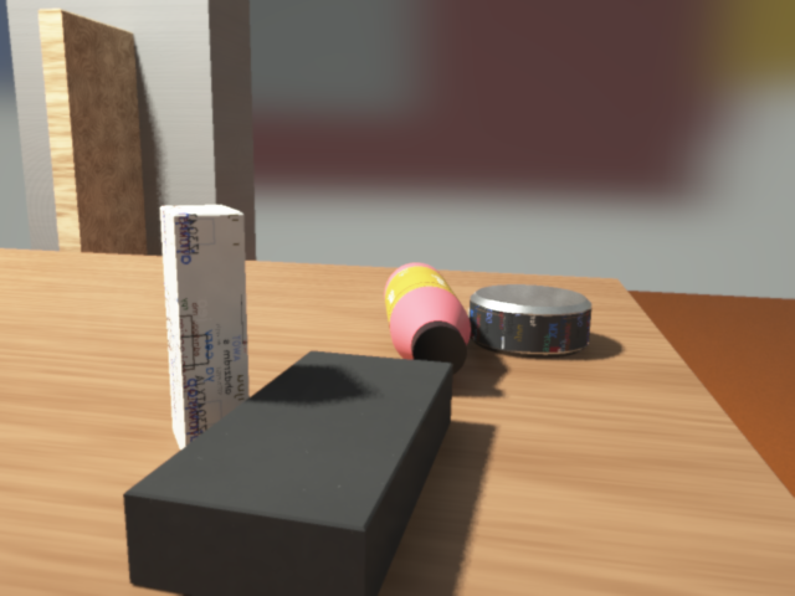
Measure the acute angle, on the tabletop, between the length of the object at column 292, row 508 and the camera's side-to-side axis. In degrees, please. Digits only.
76

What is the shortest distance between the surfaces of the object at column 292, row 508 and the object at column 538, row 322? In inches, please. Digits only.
4.8

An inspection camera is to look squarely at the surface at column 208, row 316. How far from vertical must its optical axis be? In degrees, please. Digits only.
90

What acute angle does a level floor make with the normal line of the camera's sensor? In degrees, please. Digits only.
12

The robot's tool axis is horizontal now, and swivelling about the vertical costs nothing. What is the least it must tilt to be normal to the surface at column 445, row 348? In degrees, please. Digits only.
0

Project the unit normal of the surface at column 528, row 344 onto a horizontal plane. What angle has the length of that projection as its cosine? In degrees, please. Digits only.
0

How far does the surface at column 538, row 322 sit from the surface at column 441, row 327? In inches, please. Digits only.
3.9

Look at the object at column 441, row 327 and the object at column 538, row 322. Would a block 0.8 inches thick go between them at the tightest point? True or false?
false

